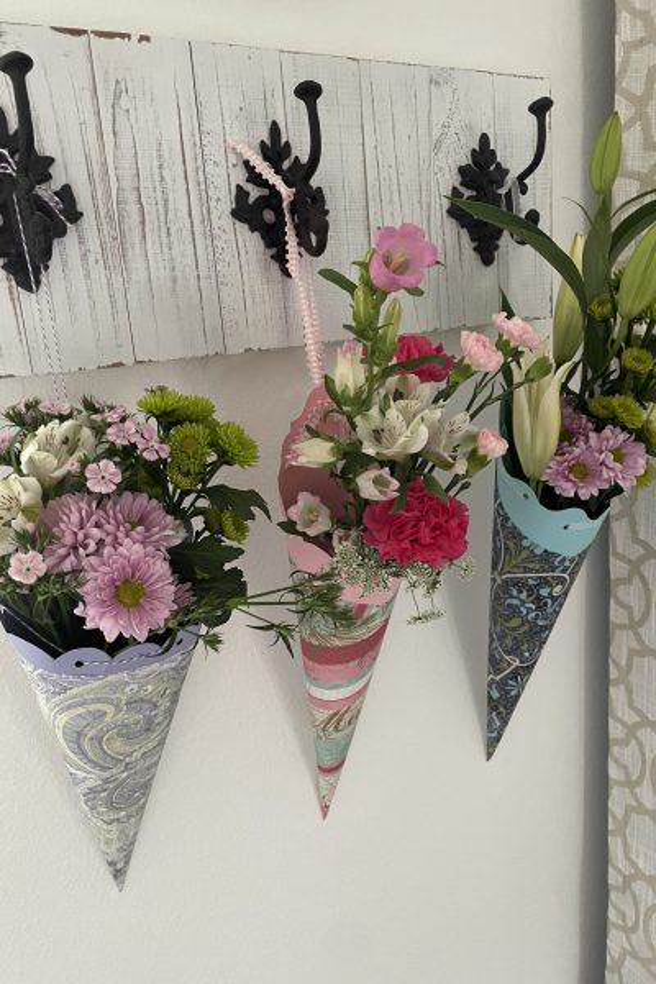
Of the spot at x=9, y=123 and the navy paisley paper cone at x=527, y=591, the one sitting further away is the navy paisley paper cone at x=527, y=591.
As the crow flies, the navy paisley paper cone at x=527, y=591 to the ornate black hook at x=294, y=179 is 38.7 cm.
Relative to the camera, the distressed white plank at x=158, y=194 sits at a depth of 84.9 cm.
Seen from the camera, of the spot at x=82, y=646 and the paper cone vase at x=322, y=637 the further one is the paper cone vase at x=322, y=637.
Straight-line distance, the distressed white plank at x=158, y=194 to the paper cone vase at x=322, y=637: 34.0 cm.
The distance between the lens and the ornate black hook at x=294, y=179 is 89.2 cm.
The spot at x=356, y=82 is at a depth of 92.2 cm.
